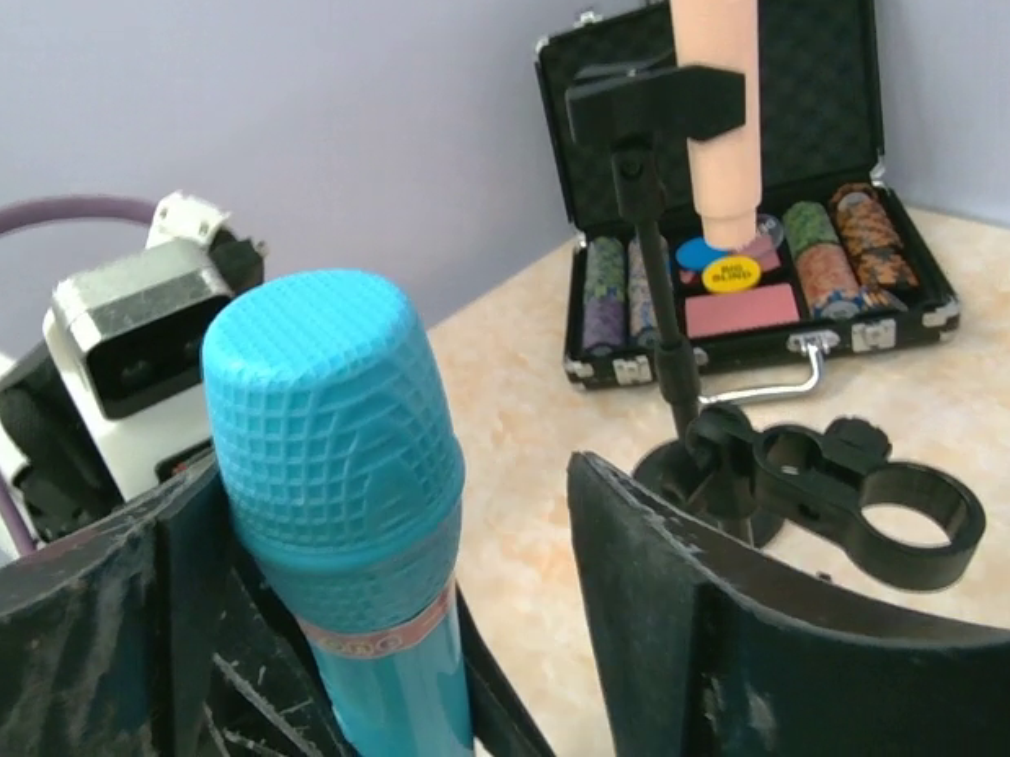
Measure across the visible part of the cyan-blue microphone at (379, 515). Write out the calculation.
Actual span ≈ 3.8 cm
Edges: (249, 549), (460, 494)
Span in the image = √((460 − 249)² + (549 − 494)²) = 218 px
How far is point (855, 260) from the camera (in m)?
0.596
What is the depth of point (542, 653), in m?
0.467
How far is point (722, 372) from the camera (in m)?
0.590
